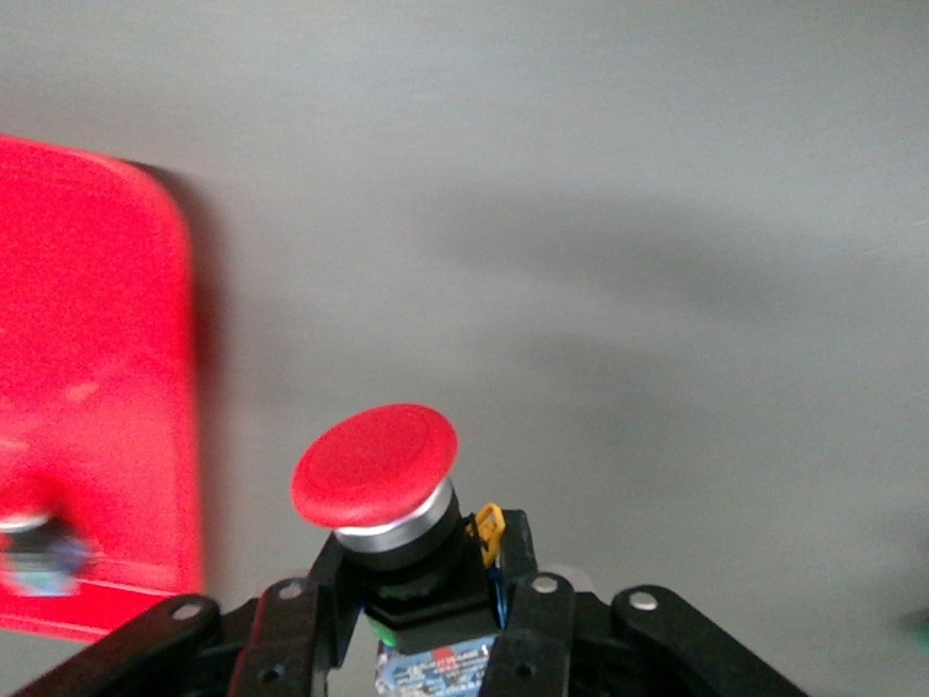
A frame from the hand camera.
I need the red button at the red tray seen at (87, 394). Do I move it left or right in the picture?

Left.

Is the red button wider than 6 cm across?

No.

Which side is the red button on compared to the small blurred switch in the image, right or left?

Right.

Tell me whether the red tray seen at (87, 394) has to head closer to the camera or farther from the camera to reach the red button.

Closer.

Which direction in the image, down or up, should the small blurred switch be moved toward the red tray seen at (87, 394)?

Up.

